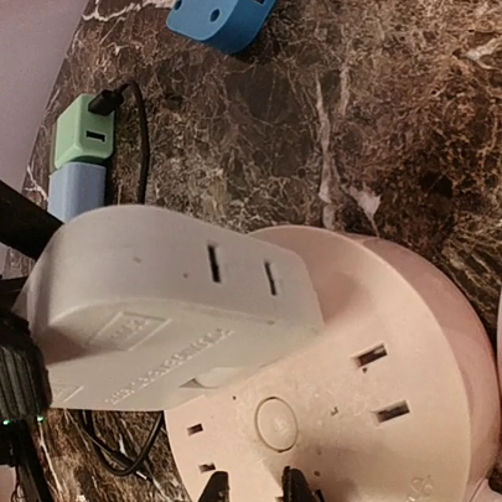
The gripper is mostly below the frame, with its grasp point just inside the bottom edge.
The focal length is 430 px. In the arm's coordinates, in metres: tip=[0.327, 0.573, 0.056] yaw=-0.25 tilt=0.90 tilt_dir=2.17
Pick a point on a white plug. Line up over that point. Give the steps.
White plug: pixel (151, 308)
Spot straight below the gripper: (341, 450)
Offset right in the picture ≈ 0.013 m, after correcting for the viewing angle (in raw pixels, the point is left of the landing spot)
Offset up in the picture ≈ 0.043 m
Picture right, in the arm's axes = (cos(yaw), sin(yaw)) = (cos(-0.25), sin(-0.25)) = (0.969, -0.247)
Picture up, in the arm's axes = (-sin(yaw), cos(yaw)) = (0.247, 0.969)
Move = offset right × picture right + offset up × picture up = 0.013 × (0.969, -0.247) + 0.043 × (0.247, 0.969) = (0.023, 0.038) m
Goal = tip + move = (0.327, 0.573) + (0.023, 0.038) = (0.350, 0.611) m
Length of the move = √(0.023² + 0.038²) = 0.044 m
Lined up before moving (within 0.02 m)? 0.044 ≥ 0.02, so no
